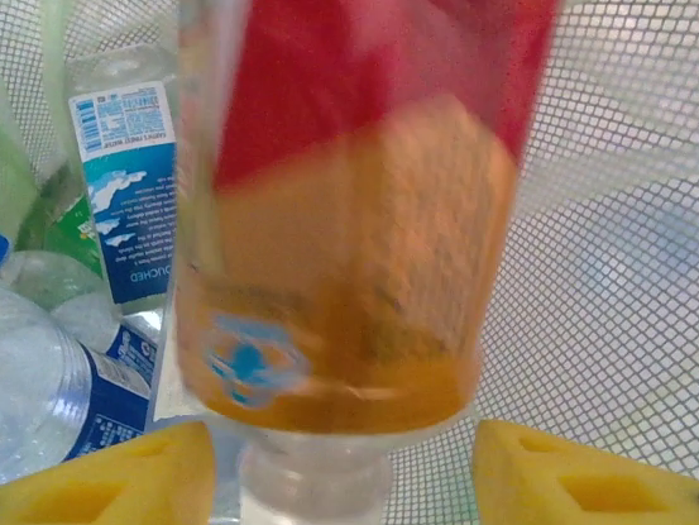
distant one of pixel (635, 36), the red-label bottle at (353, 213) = pixel (635, 36)
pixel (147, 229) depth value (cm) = 20.1
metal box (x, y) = Metal box not found
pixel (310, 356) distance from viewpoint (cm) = 7.6
